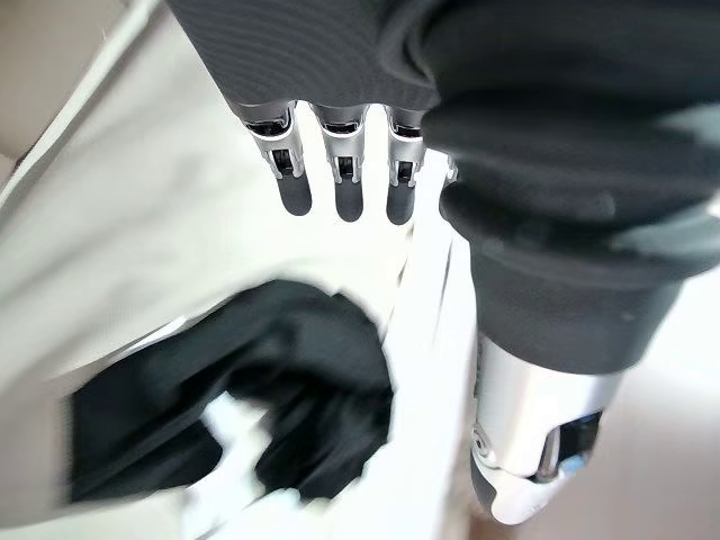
From this vantage point, how far off is point (216, 242)? I need it in cm. Use a full sentence. From the look of it, point (216, 242) is 32.7 centimeters from the camera.
Taking depth into account, what's the distance between point (127, 138) and point (216, 242)? I need it in cm. Use a full sentence. The real-world distance between point (127, 138) and point (216, 242) is approximately 12.3 centimeters.
Tell me the distance from the viewpoint to point (531, 70). I need it in cm. Use a full sentence. From the look of it, point (531, 70) is 4.7 centimeters from the camera.
Between point (68, 153) and point (471, 201), how far is it? I need it in cm. Use a full sentence. The straight-line distance between point (471, 201) and point (68, 153) is 39.8 centimeters.
Straight-line distance, point (563, 243) to point (41, 251)? I need it in cm. Use a full sentence. The distance from point (563, 243) to point (41, 251) is 38.0 centimeters.
Point (563, 243) vs point (68, 153): is the first one nearer the camera? yes
quick q: point (471, 201) farther from cam than point (127, 138)? no
